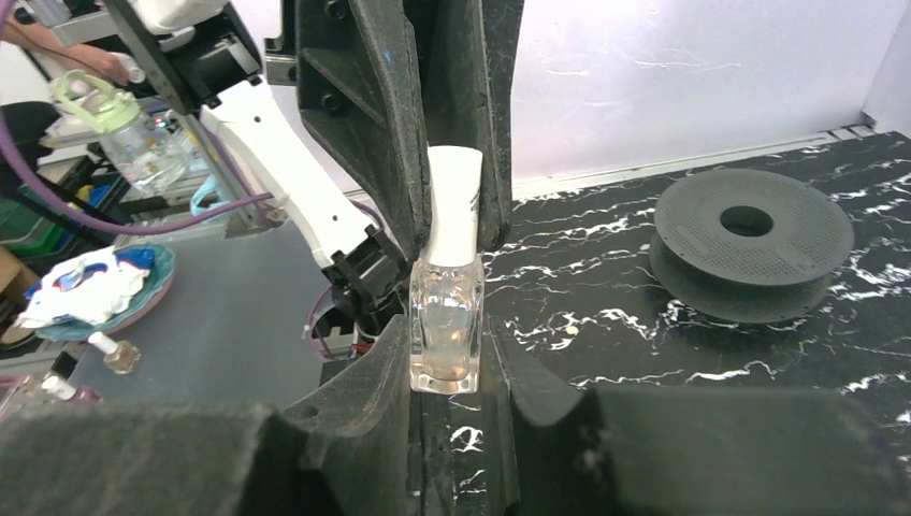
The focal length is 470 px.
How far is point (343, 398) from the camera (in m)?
0.082
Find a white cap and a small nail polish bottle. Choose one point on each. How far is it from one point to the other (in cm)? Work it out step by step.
White cap: at (453, 198), depth ≈ 12.1 cm
Small nail polish bottle: at (443, 316), depth ≈ 12.6 cm
Gap across the image ≈ 3.1 cm
Depth gap = 12.6 − 12.1 = 0.5 cm
Total distance = √(gap across the image² + depth gap²) = √(3.1² + 0.5²) = 3.1 cm
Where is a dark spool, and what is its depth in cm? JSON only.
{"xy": [751, 247], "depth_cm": 50.4}
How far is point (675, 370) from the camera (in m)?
0.493
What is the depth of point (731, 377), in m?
0.475
